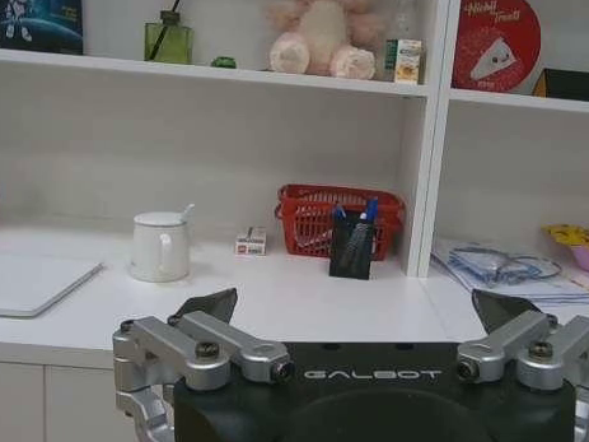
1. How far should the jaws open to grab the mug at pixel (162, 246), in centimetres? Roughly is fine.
9cm
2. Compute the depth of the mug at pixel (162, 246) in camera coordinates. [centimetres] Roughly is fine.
77cm
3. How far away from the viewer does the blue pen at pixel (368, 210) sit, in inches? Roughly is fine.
35in
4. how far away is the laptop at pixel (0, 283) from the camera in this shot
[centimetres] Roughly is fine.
70cm
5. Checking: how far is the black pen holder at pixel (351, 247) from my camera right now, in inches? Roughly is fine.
35in
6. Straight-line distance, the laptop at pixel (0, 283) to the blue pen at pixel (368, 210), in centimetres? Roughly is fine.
58cm
